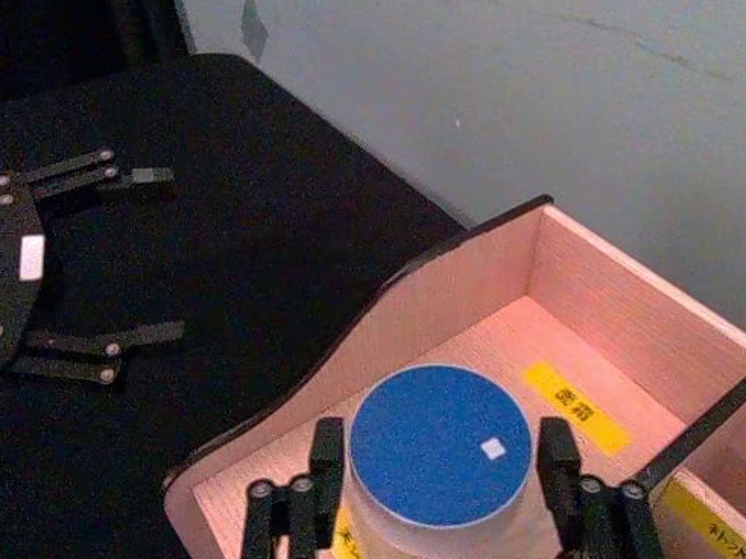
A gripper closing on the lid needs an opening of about 4.6 cm.
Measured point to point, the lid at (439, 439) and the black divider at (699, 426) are 8.9 cm apart.
